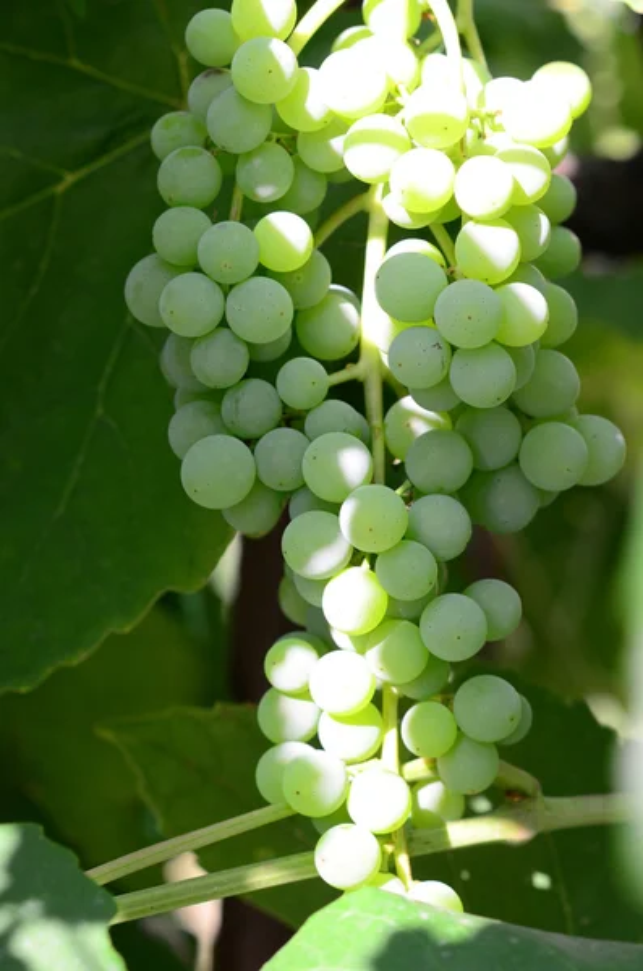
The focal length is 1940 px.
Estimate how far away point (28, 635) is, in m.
0.41
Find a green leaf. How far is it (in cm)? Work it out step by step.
Pixel: (216, 792)
Edges: (153, 717), (315, 908)
Size in pixels = sqrt((315 - 153)^2 + (908 - 717)^2) = 250 px
True size: about 5.8 cm
Distance = focal length * true size / size in pixels = 1940 * 5.8 / 250 = 45.0 cm
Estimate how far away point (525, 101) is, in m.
0.34
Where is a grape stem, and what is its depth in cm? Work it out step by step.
Pixel: (423, 842)
Edges: (117, 905), (632, 803)
Size in pixels = sqrt((632 - 117)^2 + (905 - 803)^2) = 525 px
True size: about 9.3 cm
Distance = focal length * true size / size in pixels = 1940 * 9.3 / 525 = 34.4 cm
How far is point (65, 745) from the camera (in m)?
0.56
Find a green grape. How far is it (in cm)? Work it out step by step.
Pixel: (501, 499)
Edges: (464, 492), (538, 507)
Size in pixels = sqrt((538 - 464)^2 + (507 - 492)^2) = 76 px
True size: about 1.4 cm
Distance = focal length * true size / size in pixels = 1940 * 1.4 / 76 = 35.7 cm
